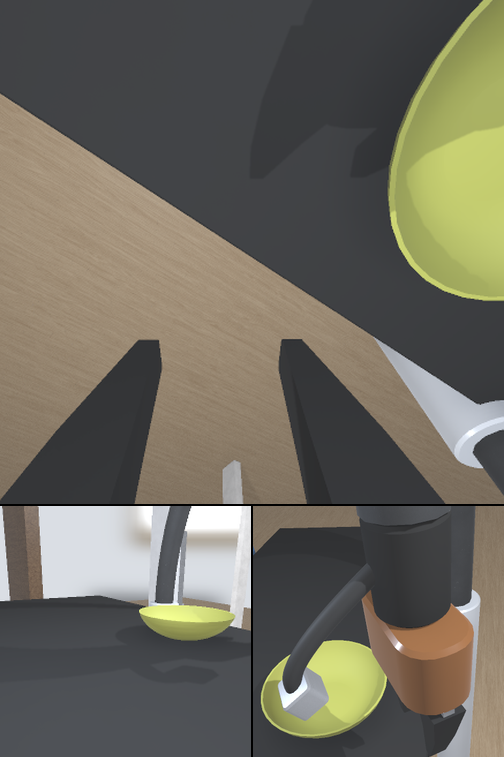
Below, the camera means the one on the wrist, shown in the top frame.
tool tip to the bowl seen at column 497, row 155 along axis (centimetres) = 11
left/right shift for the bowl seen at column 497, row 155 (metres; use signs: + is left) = -0.18
